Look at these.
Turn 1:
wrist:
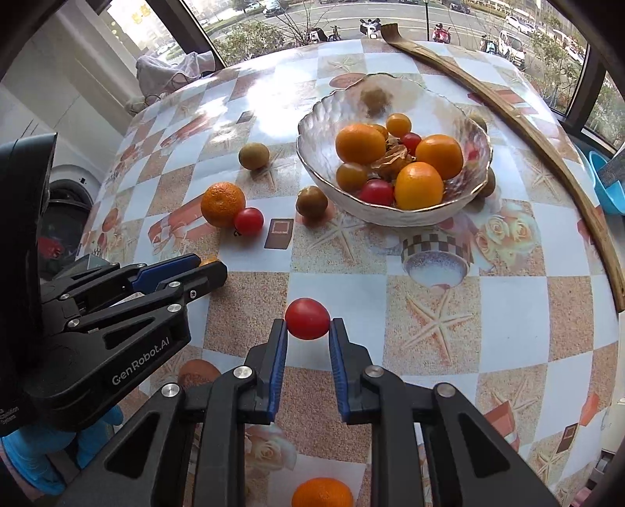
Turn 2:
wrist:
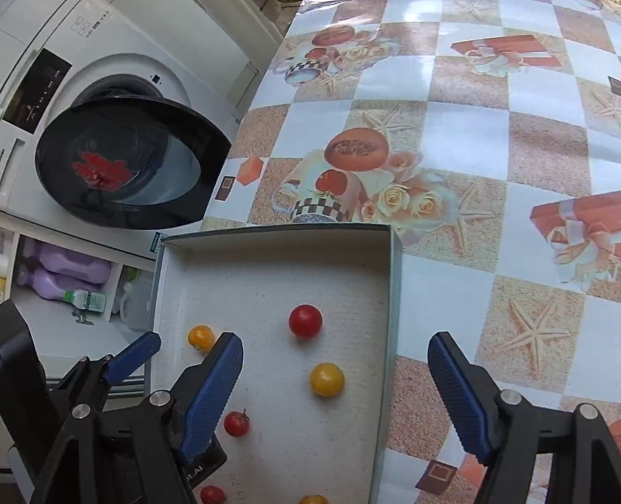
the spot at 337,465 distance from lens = 6.6 inches
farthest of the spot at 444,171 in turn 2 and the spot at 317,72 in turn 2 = the spot at 317,72 in turn 2
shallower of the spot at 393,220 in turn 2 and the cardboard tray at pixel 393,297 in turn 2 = the cardboard tray at pixel 393,297 in turn 2
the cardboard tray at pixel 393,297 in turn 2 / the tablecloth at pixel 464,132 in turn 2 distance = 5.3 inches
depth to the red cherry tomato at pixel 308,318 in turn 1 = 4.7 inches
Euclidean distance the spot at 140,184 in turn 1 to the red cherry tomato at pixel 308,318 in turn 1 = 12.6 inches
